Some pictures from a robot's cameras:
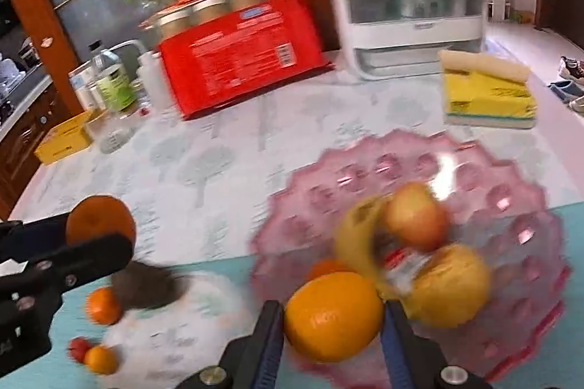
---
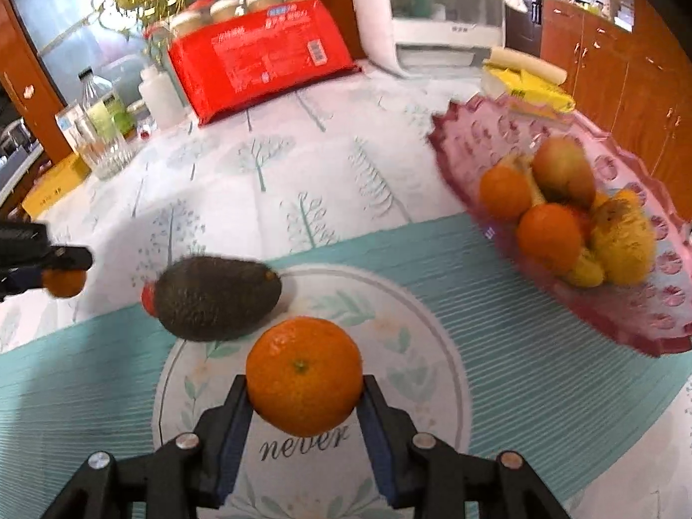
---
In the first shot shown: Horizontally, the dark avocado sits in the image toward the left.
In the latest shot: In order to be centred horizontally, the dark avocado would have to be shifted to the right.
